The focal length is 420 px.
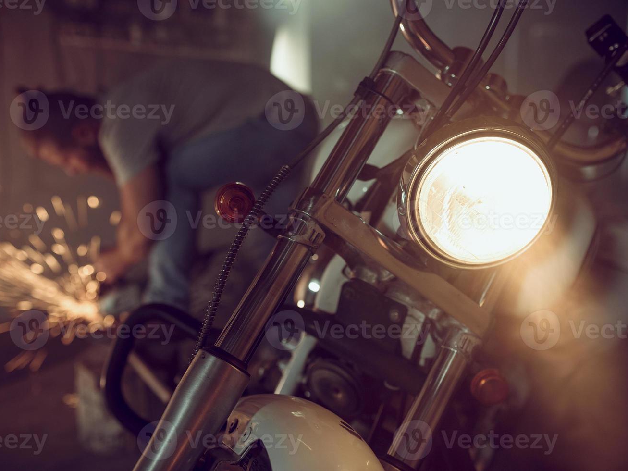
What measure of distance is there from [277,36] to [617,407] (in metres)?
3.12

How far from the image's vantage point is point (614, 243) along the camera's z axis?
4.45 feet

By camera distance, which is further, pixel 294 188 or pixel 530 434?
pixel 294 188

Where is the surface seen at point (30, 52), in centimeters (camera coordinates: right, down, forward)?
(-214, -138, 320)

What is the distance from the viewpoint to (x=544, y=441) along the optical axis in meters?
1.34

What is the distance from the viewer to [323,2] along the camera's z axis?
2867 millimetres

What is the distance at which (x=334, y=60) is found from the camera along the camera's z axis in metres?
2.92

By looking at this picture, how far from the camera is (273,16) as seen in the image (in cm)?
326

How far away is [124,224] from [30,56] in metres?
2.03

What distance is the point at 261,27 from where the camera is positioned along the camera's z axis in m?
3.33

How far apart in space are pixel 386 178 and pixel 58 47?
3408 mm

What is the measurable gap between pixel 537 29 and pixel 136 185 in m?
2.40

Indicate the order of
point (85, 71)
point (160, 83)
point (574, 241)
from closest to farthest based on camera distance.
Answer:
point (574, 241) < point (160, 83) < point (85, 71)

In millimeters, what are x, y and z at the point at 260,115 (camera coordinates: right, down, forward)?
(-265, -591, 2083)

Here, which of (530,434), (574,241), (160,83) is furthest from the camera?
(160,83)

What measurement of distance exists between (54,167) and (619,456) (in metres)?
3.84

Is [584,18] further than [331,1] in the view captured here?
No

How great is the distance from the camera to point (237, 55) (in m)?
3.37

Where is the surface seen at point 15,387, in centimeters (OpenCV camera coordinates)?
(-191, 97, 272)

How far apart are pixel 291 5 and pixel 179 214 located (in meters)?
1.85

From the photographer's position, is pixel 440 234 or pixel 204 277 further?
pixel 204 277

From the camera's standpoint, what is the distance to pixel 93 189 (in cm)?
345

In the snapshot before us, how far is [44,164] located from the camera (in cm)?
334
